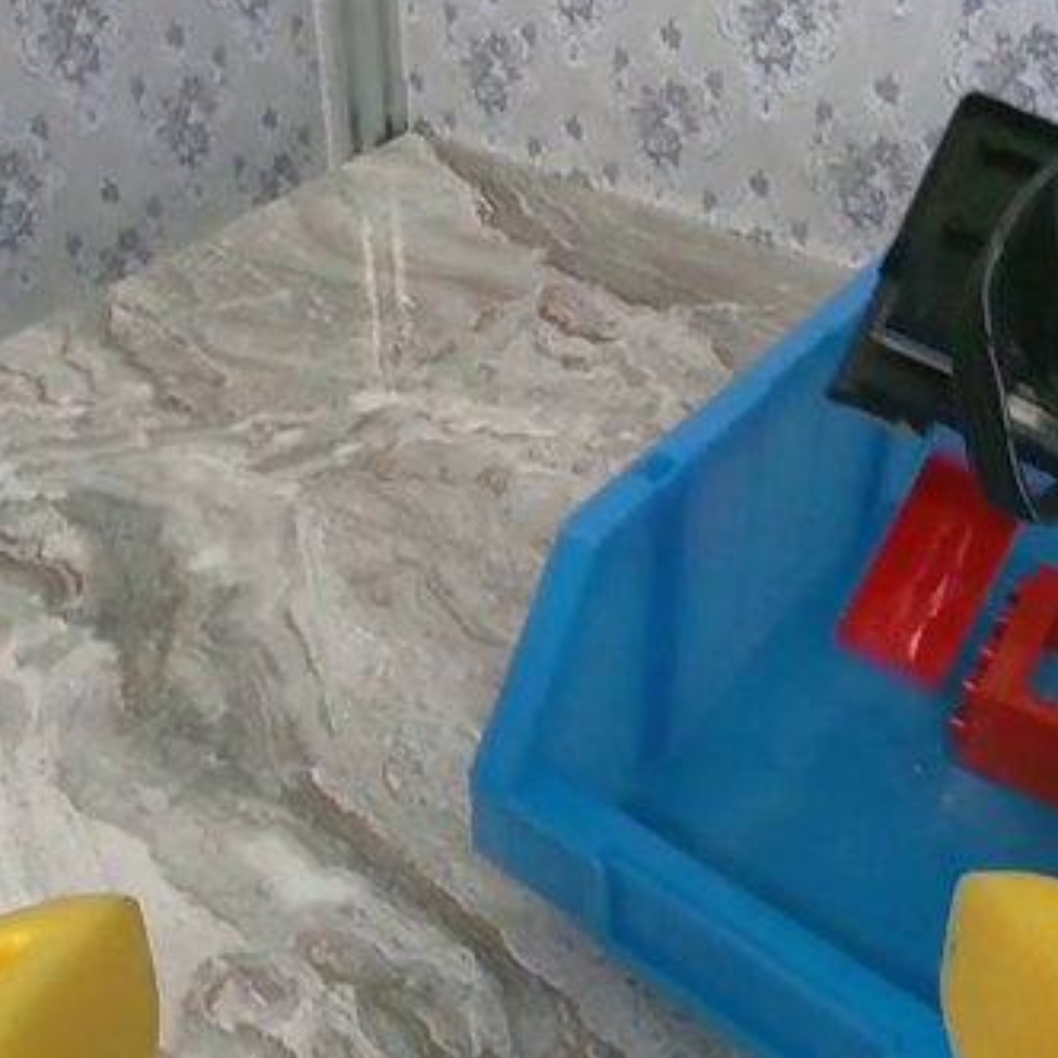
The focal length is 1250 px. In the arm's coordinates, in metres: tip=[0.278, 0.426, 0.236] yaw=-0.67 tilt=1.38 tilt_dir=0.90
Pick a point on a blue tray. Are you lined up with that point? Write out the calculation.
Blue tray: at (744, 804)
Where the gripper would land if lowered straight down: below the picture
Error right in the picture: about 0.056 m
Error up in the picture: about 0.176 m
Picture right, in the arm's axes = (cos(yaw), sin(yaw)) = (cos(-0.67), sin(-0.67)) = (0.784, -0.621)
Picture up, in the arm's axes = (-sin(yaw), cos(yaw)) = (0.621, 0.784)
Move = error right * picture right + error up * picture up = 0.056 * (0.784, -0.621) + 0.176 * (0.621, 0.784) = (0.153, 0.103) m
New position = tip + move = (0.278, 0.426) + (0.153, 0.103) = (0.431, 0.529) m
Distance to move = sqrt(0.153^2 + 0.103^2) = 0.184 m
Lined up (within 0.02 m)? 0.184 >= 0.02, so no
